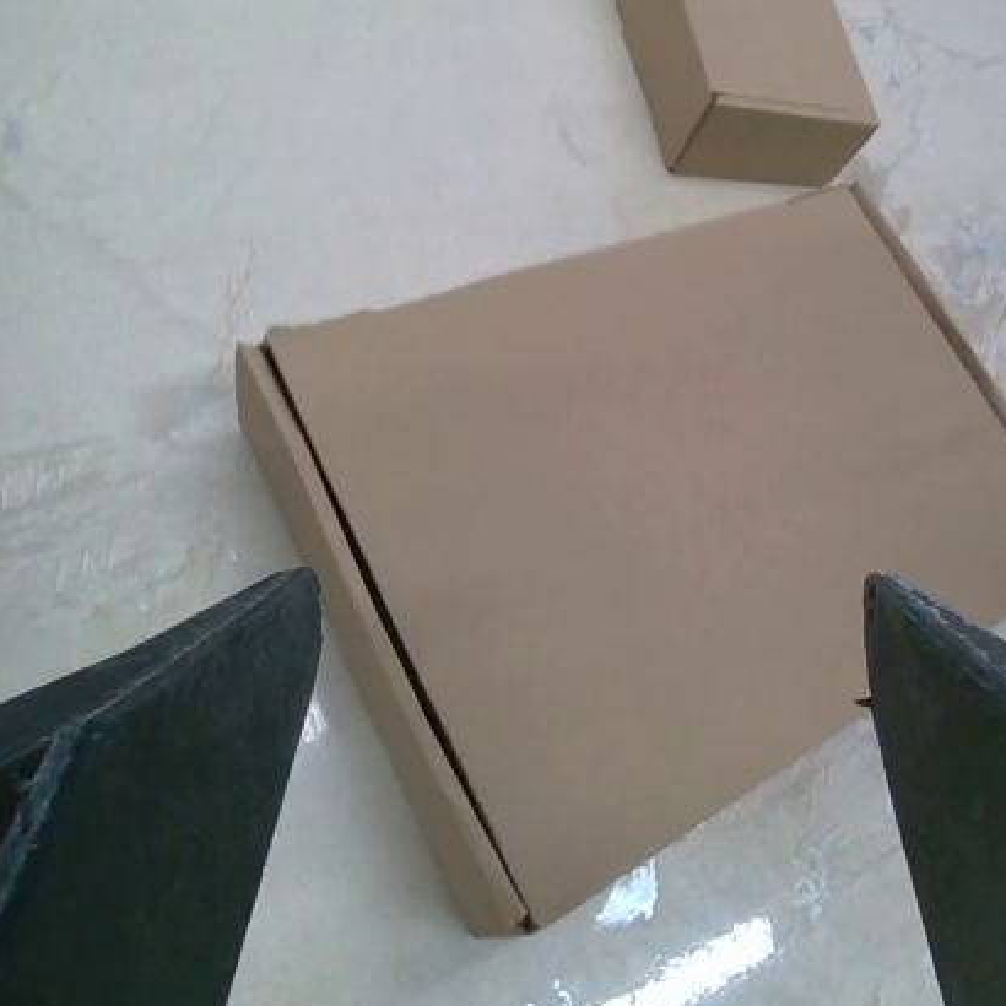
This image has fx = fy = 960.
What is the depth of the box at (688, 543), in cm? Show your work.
True size ≈ 18.0 cm
Endpoints: (561, 263), (789, 763)
Size in the image = √((789 − 561)² + (763 − 263)²) = 550 px
Distance from the camera = focal length × true size / size in the image = 960 × 18.0 / 550 = 31.4 cm
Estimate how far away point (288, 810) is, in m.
0.288
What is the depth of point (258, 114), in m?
0.386
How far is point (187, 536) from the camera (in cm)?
30.9
